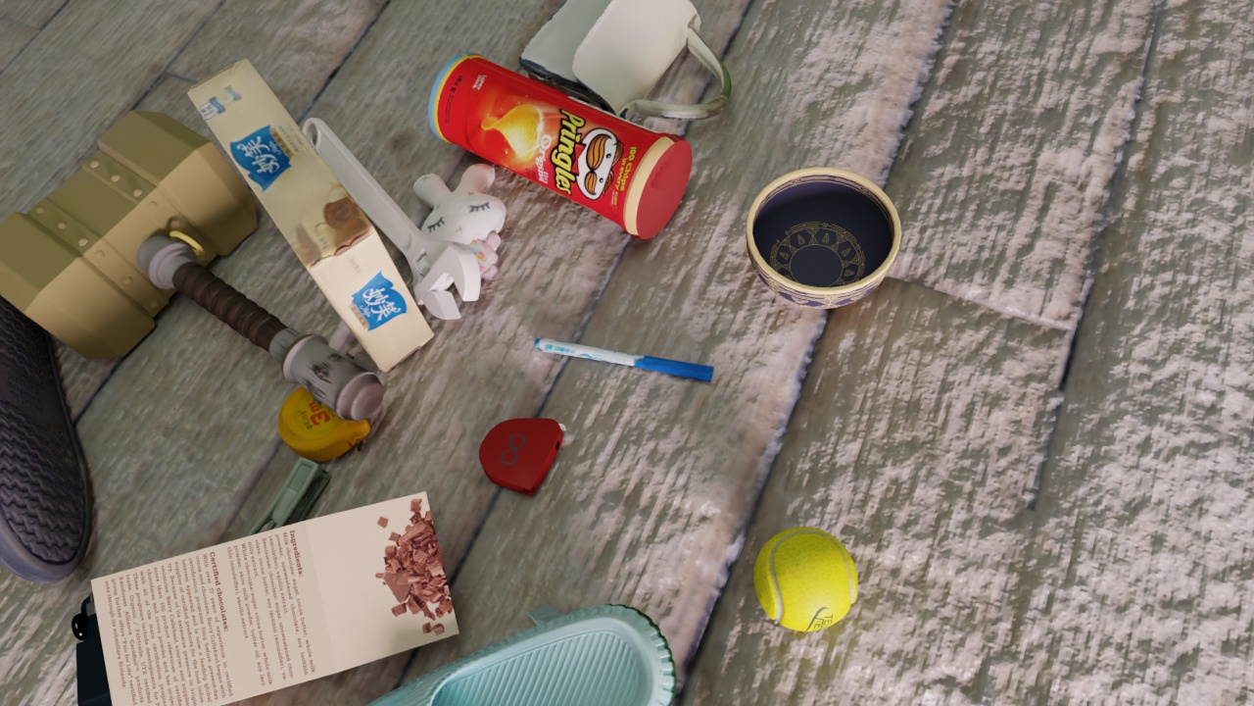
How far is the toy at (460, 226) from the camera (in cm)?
75.2
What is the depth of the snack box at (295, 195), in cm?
69.3
